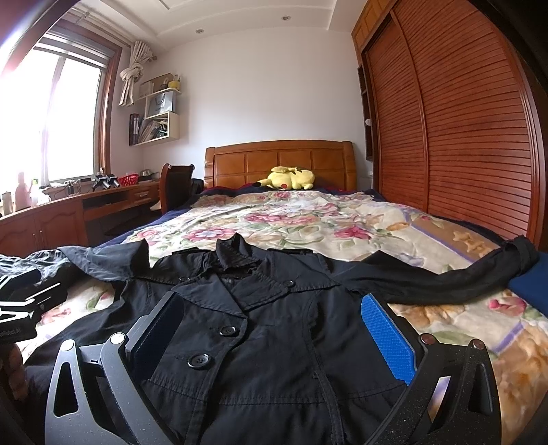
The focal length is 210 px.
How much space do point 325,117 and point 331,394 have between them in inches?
85.56

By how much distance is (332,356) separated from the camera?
18.1 centimetres

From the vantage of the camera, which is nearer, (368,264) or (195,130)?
(368,264)

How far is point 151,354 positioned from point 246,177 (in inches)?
74.50

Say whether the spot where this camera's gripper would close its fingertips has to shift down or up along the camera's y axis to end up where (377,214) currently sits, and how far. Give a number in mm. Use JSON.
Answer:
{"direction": "up", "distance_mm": 134}

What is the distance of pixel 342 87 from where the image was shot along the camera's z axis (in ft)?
5.59

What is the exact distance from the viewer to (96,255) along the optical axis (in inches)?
14.57

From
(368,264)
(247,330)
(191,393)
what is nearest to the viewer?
(191,393)

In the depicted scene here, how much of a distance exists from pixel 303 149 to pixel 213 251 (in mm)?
1638

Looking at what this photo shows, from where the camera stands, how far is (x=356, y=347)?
7.42 inches

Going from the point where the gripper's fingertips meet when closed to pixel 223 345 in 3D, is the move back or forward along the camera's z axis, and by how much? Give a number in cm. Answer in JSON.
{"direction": "forward", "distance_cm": 7.6}

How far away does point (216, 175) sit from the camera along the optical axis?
73.30 inches

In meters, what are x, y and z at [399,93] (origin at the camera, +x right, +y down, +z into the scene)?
(0.777, -0.877, 0.902)

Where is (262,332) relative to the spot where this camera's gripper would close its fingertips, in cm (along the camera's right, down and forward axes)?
(-1.2, 7.1, 9.8)

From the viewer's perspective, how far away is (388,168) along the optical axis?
132.5cm

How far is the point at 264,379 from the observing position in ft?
0.49

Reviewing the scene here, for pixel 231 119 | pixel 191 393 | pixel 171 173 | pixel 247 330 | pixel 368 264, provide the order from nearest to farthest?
pixel 191 393 < pixel 247 330 < pixel 368 264 < pixel 171 173 < pixel 231 119

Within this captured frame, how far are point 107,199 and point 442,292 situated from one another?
73.82 inches

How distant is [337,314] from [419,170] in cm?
108.8

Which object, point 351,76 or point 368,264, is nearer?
point 368,264

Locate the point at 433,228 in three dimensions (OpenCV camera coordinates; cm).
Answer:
(52.3, -3.1, 55.0)

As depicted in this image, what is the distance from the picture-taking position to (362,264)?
0.36m

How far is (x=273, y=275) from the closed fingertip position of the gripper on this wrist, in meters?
0.27

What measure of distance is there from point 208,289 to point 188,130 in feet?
6.61

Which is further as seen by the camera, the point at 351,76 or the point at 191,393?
the point at 351,76

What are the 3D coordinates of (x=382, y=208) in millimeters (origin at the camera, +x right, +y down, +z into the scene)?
(477, -127, 830)

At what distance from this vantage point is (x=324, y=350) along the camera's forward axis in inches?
7.57
